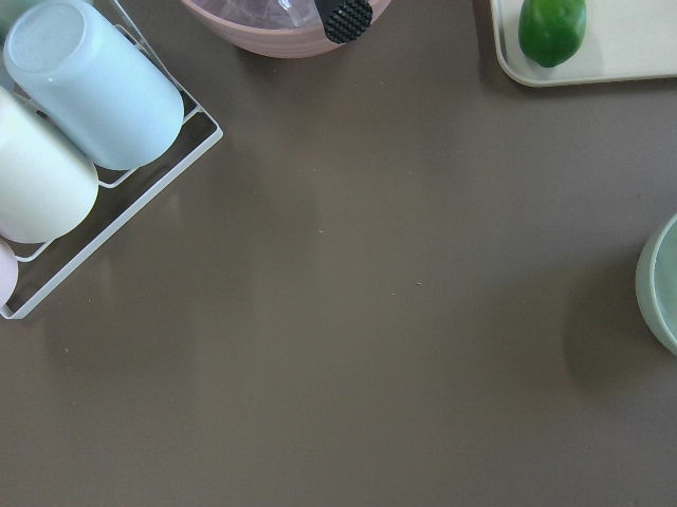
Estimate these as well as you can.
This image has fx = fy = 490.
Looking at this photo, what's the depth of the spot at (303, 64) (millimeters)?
425 mm
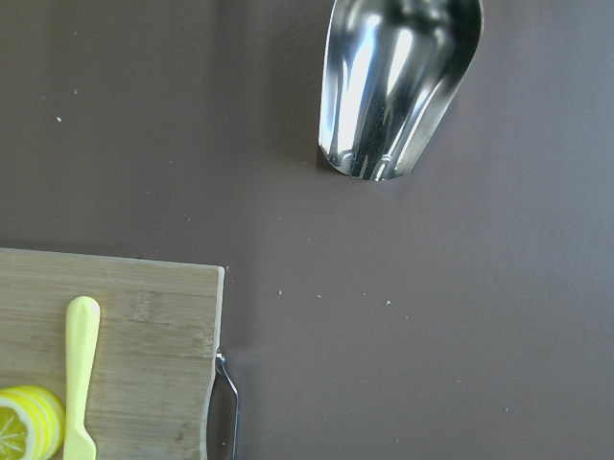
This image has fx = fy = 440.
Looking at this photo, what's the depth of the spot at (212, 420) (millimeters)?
330 mm
